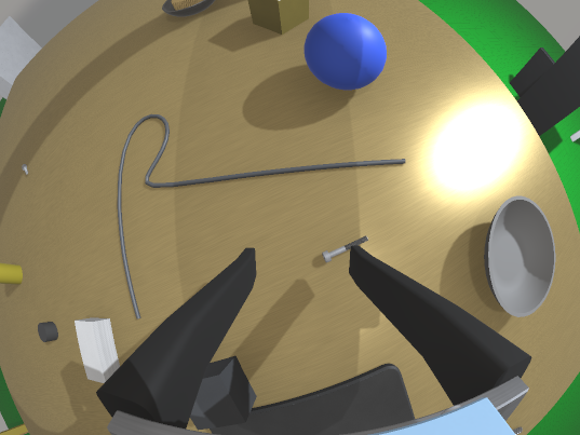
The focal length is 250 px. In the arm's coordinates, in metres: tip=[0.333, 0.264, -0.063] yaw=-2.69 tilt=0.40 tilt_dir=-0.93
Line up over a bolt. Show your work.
Bolt: at (341, 249)
Spot straight below the gripper: (303, 263)
Offset right in the picture: about 0.026 m
Offset up in the picture: about 0.007 m
Picture right, in the arm's axes = (cos(yaw), sin(yaw)) = (cos(-2.69), sin(-2.69)) = (-0.900, -0.436)
Picture up, in the arm's axes = (-sin(yaw), cos(yaw)) = (0.436, -0.900)
Move = offset right * picture right + offset up * picture up = 0.026 * (-0.900, -0.436) + 0.007 * (0.436, -0.900) = (-0.020, -0.018) m
Target = tip + move = (0.333, 0.264) + (-0.020, -0.018) = (0.313, 0.246) m
Distance to move = sqrt((-0.020)^2 + (-0.018)^2) = 0.027 m
Lined up already (within 0.02 m)? 0.027 >= 0.02, so no
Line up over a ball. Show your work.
Ball: at (345, 51)
Spot straight below the gripper: (303, 263)
Offset right in the picture: about 0.034 m
Offset up in the picture: about 0.135 m
Picture right, in the arm's axes = (cos(yaw), sin(yaw)) = (cos(-2.69), sin(-2.69)) = (-0.900, -0.436)
Picture up, in the arm's axes = (-sin(yaw), cos(yaw)) = (0.436, -0.900)
Move = offset right * picture right + offset up * picture up = 0.034 * (-0.900, -0.436) + 0.135 * (0.436, -0.900) = (0.028, -0.136) m
Target = tip + move = (0.333, 0.264) + (0.028, -0.136) = (0.361, 0.128) m
Distance to move = sqrt(0.028^2 + (-0.136)^2) = 0.139 m
Lined up already (within 0.02 m)? 0.139 >= 0.02, so no
